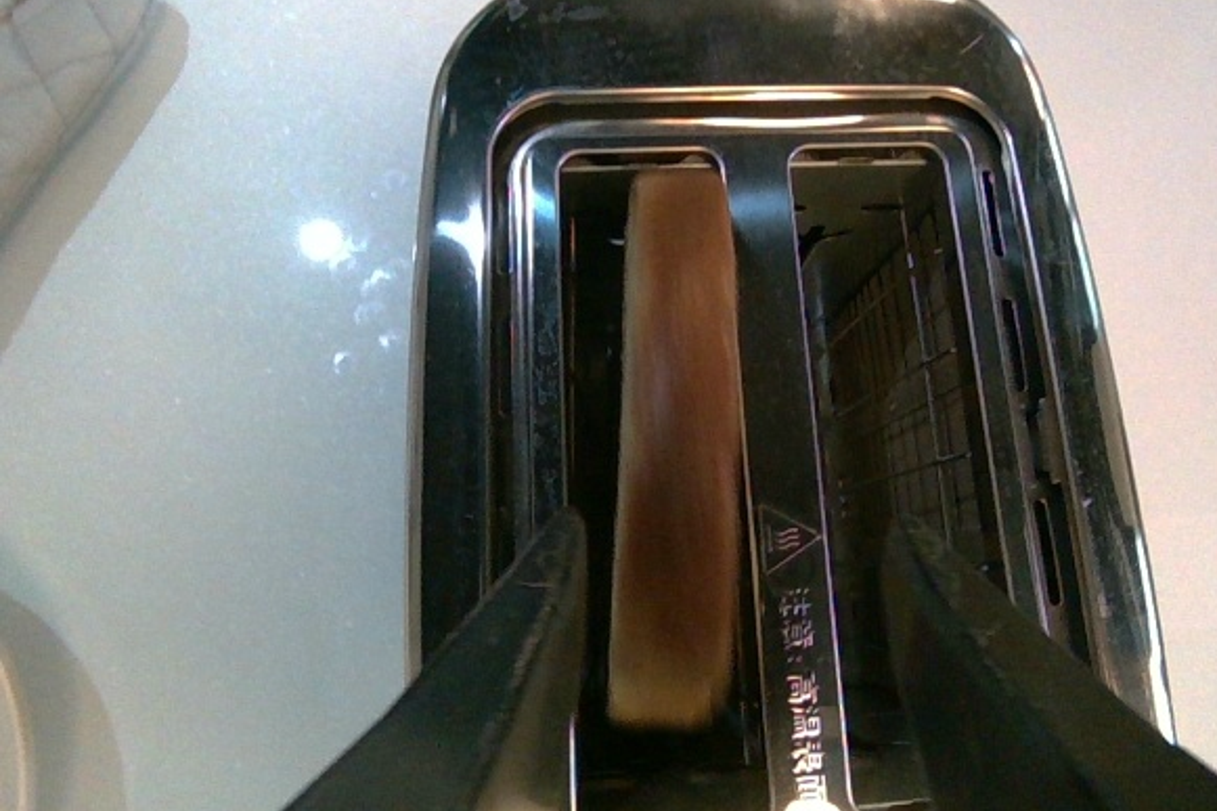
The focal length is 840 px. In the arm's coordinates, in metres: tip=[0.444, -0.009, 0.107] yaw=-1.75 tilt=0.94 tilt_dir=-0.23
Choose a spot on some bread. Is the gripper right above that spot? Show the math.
Bread: at (675, 449)
Going straight down, the gripper lands at: (692, 598)
Error right in the image ≈ -0.004 m
Error up in the image ≈ 0.027 m
Image right, in the arm's axes = (cos(yaw), sin(yaw)) = (cos(-1.75), sin(-1.75)) = (-0.178, -0.984)
Image up, in the arm's axes = (-sin(yaw), cos(yaw)) = (0.984, -0.178)
Move = error right * image right + error up * image up = -0.004 * (-0.178, -0.984) + 0.027 * (0.984, -0.178) = (0.027, -0.001) m
Goal = tip + move = (0.444, -0.009) + (0.027, -0.001) = (0.471, -0.010) m
Length of the move = sqrt(0.027^2 + (-0.001)^2) = 0.027 m
Lined up (within 0.02 m)? 0.027 >= 0.02, so no
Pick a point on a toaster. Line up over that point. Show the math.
Toaster: at (478, 135)
Going straight down, the gripper lands at: (692, 598)
Error right in the image ≈ -0.049 m
Error up in the image ≈ 0.102 m
Image right, in the arm's axes = (cos(yaw), sin(yaw)) = (cos(-1.75), sin(-1.75)) = (-0.178, -0.984)
Image up, in the arm's axes = (-sin(yaw), cos(yaw)) = (0.984, -0.178)
Move = error right * image right + error up * image up = -0.049 * (-0.178, -0.984) + 0.102 * (0.984, -0.178) = (0.109, 0.030) m
Goal = tip + move = (0.444, -0.009) + (0.109, 0.030) = (0.553, 0.021) m
Length of the move = sqrt(0.109^2 + 0.030^2) = 0.113 m
Lined up to begin with (within 0.02 m)? 0.113 >= 0.02, so no
